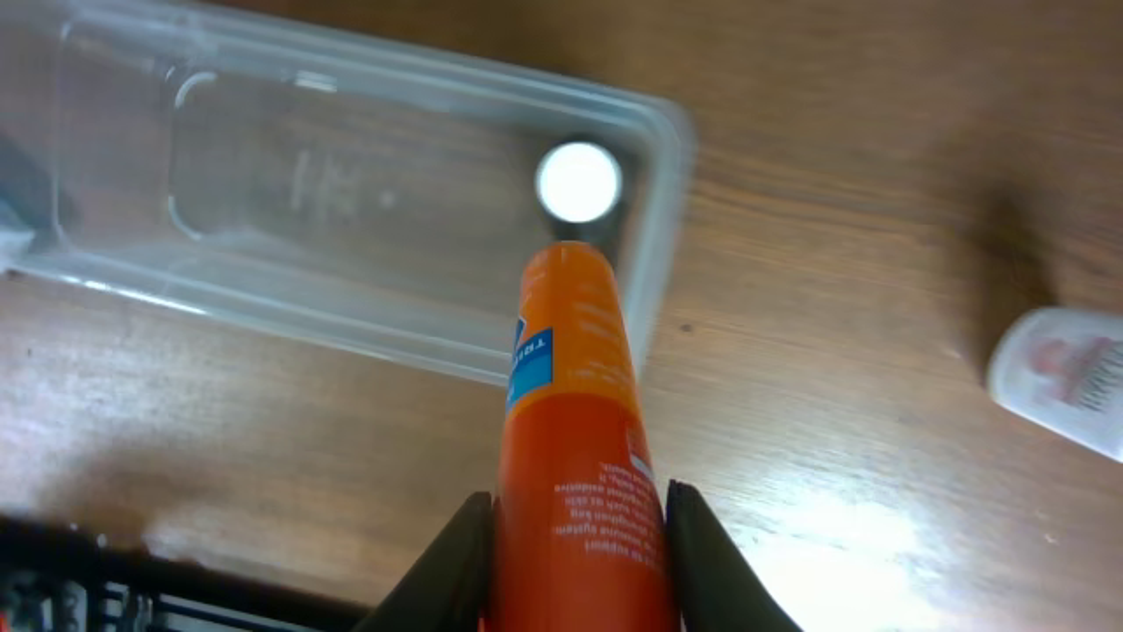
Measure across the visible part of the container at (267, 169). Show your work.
True size ≈ 18.9 cm
Opposite edges: (293, 335), (356, 36)
Size in the image = √((356 − 293)² + (335 − 36)²) = 306 px
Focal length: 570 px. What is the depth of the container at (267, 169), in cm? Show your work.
Depth = focal length × true size ÷ size in the image = 570 × 18.9 ÷ 306 = 35.2 cm
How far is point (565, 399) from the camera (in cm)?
10.0
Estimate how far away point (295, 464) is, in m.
0.39
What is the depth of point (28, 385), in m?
0.39
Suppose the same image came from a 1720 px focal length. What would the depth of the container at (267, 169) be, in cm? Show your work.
Depth = focal length × true size ÷ size in the image = 1720 × 18.9 ÷ 306 = 106.2 cm
